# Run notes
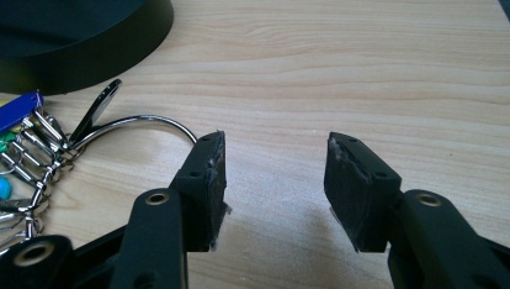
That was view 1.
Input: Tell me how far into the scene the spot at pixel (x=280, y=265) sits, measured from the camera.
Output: 10.9 cm
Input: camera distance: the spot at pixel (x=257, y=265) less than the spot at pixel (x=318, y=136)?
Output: Yes
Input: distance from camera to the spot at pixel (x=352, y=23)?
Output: 19.9 cm
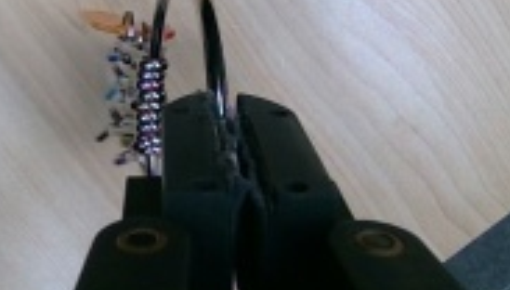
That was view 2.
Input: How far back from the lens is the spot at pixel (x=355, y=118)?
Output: 33.7 cm
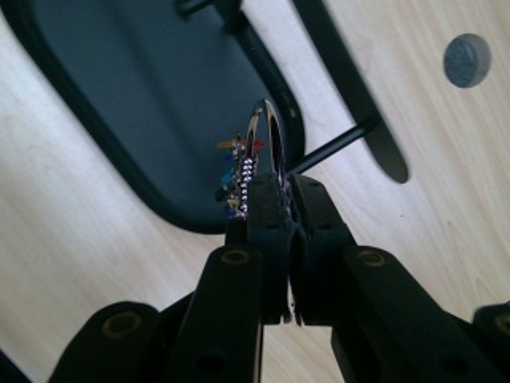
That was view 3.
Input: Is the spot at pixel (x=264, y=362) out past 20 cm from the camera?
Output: Yes
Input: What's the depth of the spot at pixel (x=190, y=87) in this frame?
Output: 29.7 cm
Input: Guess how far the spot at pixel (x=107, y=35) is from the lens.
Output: 28.3 cm
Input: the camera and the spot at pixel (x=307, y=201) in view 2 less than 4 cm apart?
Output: No
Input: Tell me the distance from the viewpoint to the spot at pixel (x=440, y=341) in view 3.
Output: 5.0 cm
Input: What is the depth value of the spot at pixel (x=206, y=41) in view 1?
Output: 19.9 cm
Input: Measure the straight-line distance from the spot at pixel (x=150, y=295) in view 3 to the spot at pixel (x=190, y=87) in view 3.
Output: 19.6 cm
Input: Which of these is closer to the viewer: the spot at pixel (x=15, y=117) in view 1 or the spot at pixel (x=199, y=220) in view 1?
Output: The spot at pixel (x=199, y=220) in view 1
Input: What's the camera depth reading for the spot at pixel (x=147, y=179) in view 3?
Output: 30.7 cm
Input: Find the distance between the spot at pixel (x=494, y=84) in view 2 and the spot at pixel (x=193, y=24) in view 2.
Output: 17.4 cm
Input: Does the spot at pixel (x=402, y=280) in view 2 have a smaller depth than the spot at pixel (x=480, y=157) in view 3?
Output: Yes
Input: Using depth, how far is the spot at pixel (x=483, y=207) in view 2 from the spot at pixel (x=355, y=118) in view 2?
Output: 10.0 cm
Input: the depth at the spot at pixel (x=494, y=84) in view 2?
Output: 35.6 cm
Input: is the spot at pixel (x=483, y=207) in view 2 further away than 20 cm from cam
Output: Yes
